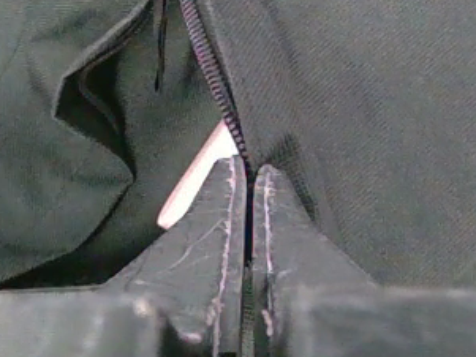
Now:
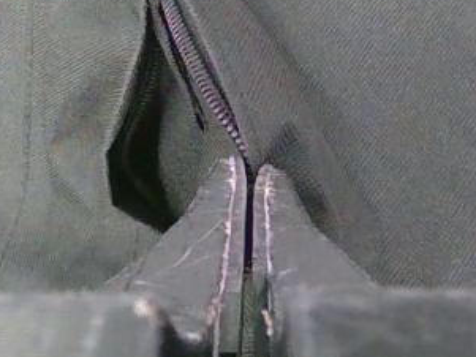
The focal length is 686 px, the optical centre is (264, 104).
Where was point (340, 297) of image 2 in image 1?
on the gripper
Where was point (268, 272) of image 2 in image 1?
on the gripper
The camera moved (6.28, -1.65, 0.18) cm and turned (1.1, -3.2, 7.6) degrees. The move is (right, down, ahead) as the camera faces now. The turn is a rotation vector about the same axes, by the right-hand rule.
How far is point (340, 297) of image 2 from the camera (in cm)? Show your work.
In image 1: it moves with the camera, so can't triangulate
Depth ~ 3.5 cm
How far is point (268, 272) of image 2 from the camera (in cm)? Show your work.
In image 1: it moves with the camera, so can't triangulate
Depth ~ 8.8 cm
